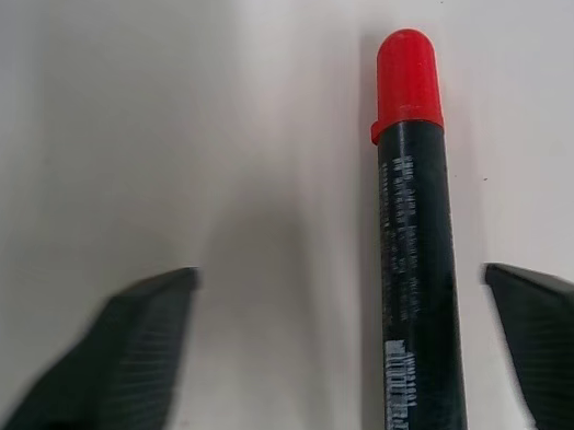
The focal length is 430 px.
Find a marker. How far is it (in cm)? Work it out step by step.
Pixel: (417, 277)
Endpoints: (381, 272), (453, 266)
Size in the image = sqrt((453 - 381)**2 + (272 - 266)**2) = 72 px
Actual size ~ 1.7 cm
Depth = focal length * actual size / size in the image = 430 * 1.7 / 72 = 10.2 cm
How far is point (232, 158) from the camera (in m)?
0.118
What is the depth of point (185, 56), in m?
0.123
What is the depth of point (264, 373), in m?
0.105
